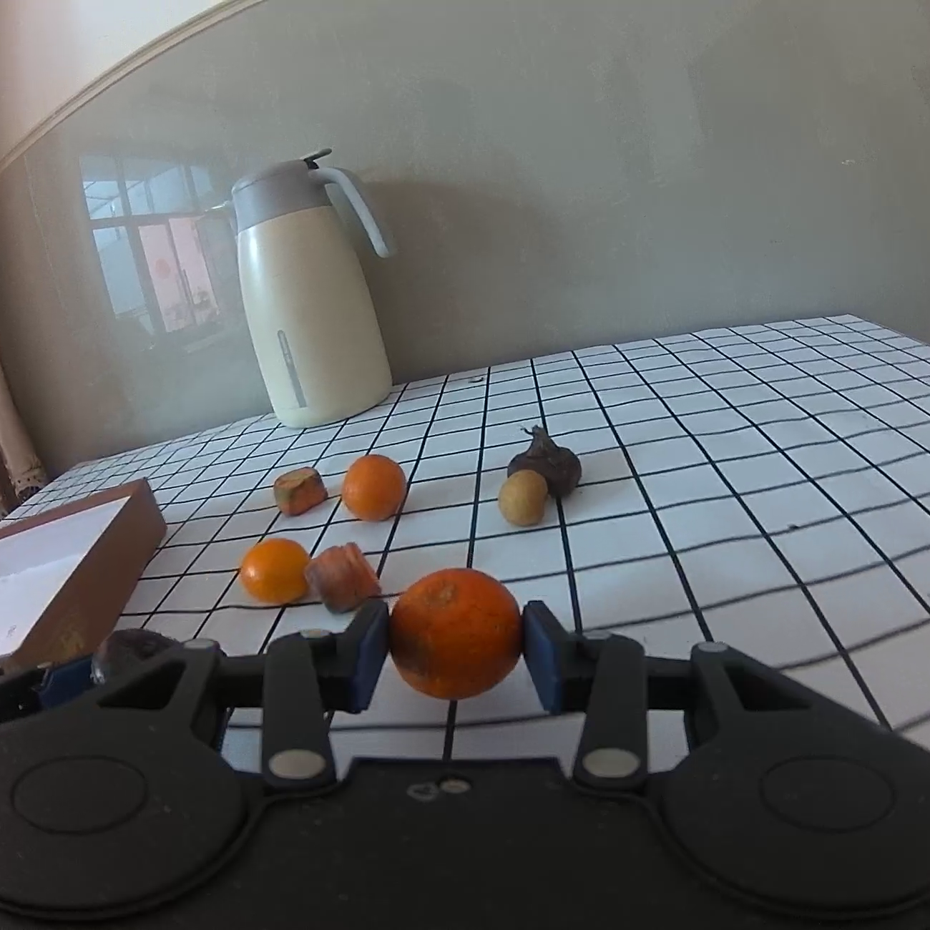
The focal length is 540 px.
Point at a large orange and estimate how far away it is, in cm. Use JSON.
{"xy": [455, 624], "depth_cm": 12.3}
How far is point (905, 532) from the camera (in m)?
0.177
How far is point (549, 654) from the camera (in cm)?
10.0
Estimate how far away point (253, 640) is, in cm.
22.9
